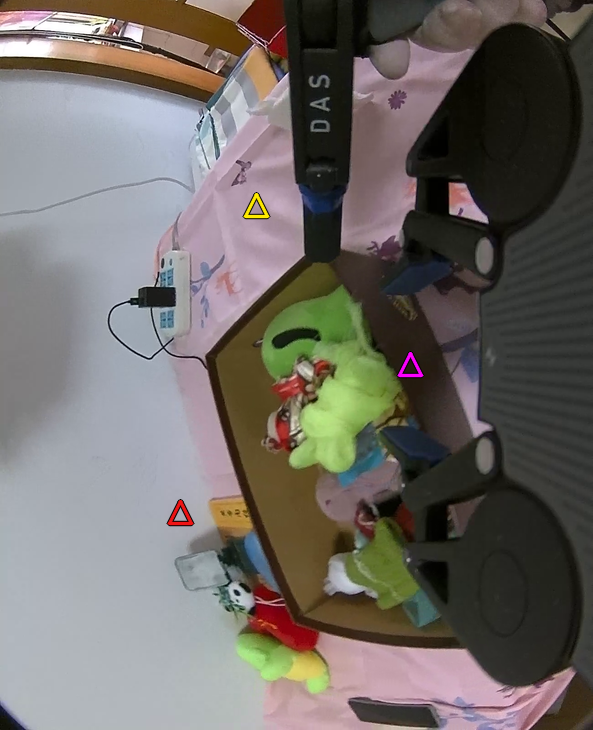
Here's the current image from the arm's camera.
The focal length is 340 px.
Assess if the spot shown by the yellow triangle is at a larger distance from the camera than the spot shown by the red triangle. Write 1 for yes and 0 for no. 0
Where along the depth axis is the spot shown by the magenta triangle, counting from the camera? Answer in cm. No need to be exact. 22
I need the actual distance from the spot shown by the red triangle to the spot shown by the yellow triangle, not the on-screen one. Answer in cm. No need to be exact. 54
